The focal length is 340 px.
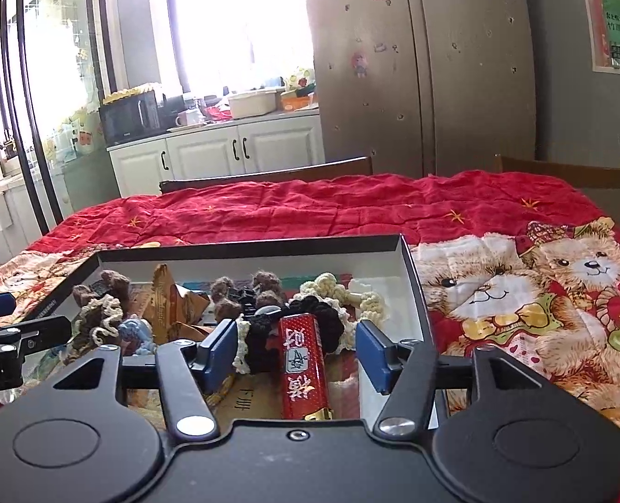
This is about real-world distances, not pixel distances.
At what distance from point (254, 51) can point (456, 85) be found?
1343 millimetres

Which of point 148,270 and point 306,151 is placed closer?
point 148,270

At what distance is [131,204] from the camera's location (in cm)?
56.1

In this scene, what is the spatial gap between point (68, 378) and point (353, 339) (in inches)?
6.75

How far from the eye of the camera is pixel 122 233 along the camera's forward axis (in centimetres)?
47.0

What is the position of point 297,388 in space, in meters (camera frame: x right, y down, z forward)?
(-0.006, 0.072, 0.171)

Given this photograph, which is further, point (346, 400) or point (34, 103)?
point (34, 103)

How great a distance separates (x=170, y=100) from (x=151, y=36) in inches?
22.98

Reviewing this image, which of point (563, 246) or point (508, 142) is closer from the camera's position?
point (563, 246)

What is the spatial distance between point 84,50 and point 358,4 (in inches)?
72.23

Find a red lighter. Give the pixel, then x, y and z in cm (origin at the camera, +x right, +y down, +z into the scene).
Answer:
[302, 360], at (-0.4, 6.0, 18.4)

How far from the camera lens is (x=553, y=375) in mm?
166

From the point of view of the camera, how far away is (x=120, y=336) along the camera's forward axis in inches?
8.57

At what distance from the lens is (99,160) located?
1.87m

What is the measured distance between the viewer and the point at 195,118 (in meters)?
1.76

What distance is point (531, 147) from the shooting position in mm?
1173

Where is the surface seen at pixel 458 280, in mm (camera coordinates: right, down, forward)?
(127, 25, 276)

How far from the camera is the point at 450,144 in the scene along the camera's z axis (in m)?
1.23
